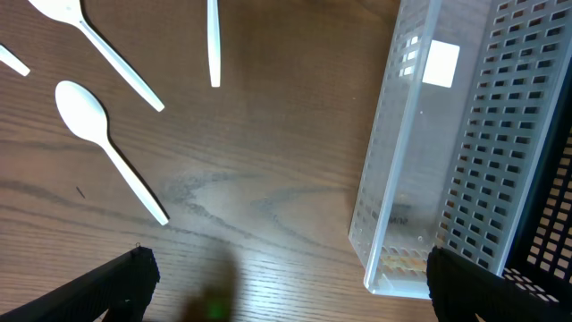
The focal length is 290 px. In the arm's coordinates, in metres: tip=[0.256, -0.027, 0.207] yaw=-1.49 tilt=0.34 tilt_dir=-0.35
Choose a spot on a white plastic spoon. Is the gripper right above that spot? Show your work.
White plastic spoon: at (213, 30)
Where the gripper would land: (256, 163)
Gap right in the picture: about -0.042 m
Gap up in the picture: about 0.132 m
Picture right, in the arm's axes = (cos(yaw), sin(yaw)) = (cos(-1.49), sin(-1.49)) = (0.081, -0.997)
Picture up, in the arm's axes = (-sin(yaw), cos(yaw)) = (0.997, 0.081)
Move = gap right * picture right + gap up * picture up = -0.042 * (0.081, -0.997) + 0.132 * (0.997, 0.081) = (0.128, 0.053) m
New position = tip + move = (0.256, -0.027) + (0.128, 0.053) = (0.384, 0.026) m
Length of the move = sqrt(0.128^2 + 0.053^2) = 0.139 m
Lined up (within 0.02 m)? 0.139 >= 0.02, so no
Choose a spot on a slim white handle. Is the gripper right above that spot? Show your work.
Slim white handle: at (113, 58)
Where the gripper would land: (256, 163)
Gap right in the picture: about -0.136 m
Gap up in the picture: about 0.102 m
Picture right, in the arm's axes = (cos(yaw), sin(yaw)) = (cos(-1.49), sin(-1.49)) = (0.081, -0.997)
Picture up, in the arm's axes = (-sin(yaw), cos(yaw)) = (0.997, 0.081)
Move = gap right * picture right + gap up * picture up = -0.136 * (0.081, -0.997) + 0.102 * (0.997, 0.081) = (0.091, 0.144) m
New position = tip + move = (0.256, -0.027) + (0.091, 0.144) = (0.347, 0.117) m
Length of the move = sqrt(0.091^2 + 0.144^2) = 0.170 m
Lined up (within 0.02 m)? 0.170 >= 0.02, so no
